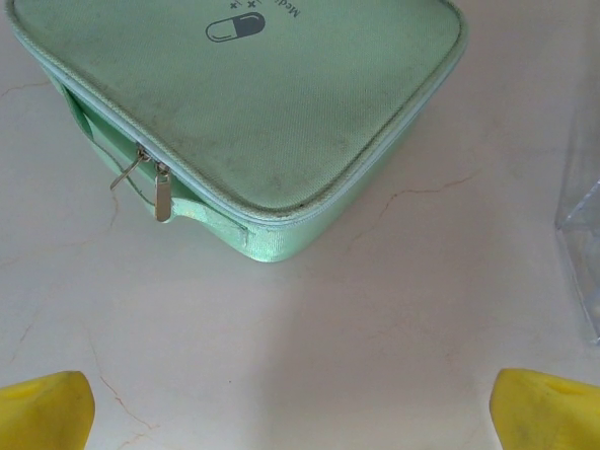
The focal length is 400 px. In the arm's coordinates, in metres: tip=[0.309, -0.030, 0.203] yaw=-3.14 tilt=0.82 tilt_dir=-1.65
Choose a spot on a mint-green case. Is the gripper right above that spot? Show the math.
Mint-green case: pixel (255, 111)
Where the gripper would land: (266, 396)
Offset right in the image ≈ -0.011 m
Offset up in the image ≈ 0.154 m
Image right, in the arm's axes = (cos(yaw), sin(yaw)) = (cos(-3.14), sin(-3.14)) = (-1.000, -0.002)
Image up, in the arm's axes = (-sin(yaw), cos(yaw)) = (0.002, -1.000)
Move = offset right · image right + offset up · image up = -0.011 · (-1.000, -0.002) + 0.154 · (0.002, -1.000) = (0.011, -0.154) m
New position = tip + move = (0.309, -0.030) + (0.011, -0.154) = (0.320, -0.184) m
Length of the move = √(0.011² + (-0.154)²) = 0.154 m
Lined up (within 0.02 m)? 0.154 ≥ 0.02, so no
